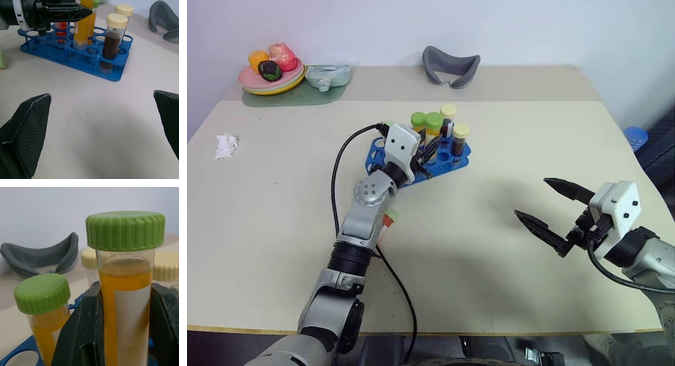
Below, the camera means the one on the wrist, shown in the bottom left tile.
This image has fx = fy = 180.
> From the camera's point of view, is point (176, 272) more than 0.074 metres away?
Yes
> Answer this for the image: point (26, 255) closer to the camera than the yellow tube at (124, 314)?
No
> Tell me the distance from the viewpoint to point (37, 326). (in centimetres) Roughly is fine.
13 centimetres
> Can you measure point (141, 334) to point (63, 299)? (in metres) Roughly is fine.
0.07 metres
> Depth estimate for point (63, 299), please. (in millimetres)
133 millimetres
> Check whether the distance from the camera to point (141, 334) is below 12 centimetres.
Yes
